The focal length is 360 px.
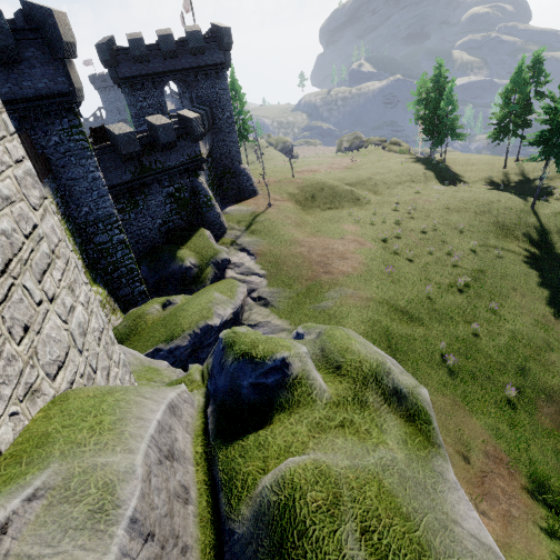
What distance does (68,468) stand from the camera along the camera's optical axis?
2.71 meters

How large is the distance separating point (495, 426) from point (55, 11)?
27.8m

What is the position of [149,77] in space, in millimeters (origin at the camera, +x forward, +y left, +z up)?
(32698, 11991, 18569)

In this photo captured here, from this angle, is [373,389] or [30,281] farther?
[373,389]

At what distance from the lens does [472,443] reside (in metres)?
15.8

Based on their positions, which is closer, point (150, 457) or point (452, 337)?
point (150, 457)

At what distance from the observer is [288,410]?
4348mm

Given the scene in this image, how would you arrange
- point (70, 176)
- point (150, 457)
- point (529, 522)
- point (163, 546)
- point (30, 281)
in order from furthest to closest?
point (70, 176), point (529, 522), point (30, 281), point (150, 457), point (163, 546)

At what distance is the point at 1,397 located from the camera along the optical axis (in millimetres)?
3040

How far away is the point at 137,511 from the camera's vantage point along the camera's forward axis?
2727 millimetres

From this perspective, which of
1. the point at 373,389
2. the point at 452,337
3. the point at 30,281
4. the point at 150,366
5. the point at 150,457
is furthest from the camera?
the point at 452,337

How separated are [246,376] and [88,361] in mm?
2432

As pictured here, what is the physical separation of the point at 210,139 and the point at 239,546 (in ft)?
119

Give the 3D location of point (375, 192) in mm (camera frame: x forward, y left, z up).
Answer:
(42811, -11358, 10431)

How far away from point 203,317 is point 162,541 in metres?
16.6

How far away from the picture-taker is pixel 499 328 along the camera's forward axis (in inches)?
904

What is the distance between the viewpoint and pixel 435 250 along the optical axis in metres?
29.9

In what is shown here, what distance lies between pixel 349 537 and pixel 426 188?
44.3 metres

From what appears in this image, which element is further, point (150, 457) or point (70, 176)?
point (70, 176)

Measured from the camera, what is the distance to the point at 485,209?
35809mm

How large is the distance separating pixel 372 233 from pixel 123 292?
20.7 meters

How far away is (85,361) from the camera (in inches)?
197

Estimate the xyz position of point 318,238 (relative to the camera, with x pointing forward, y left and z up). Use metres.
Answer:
(30.50, -3.26, 3.55)
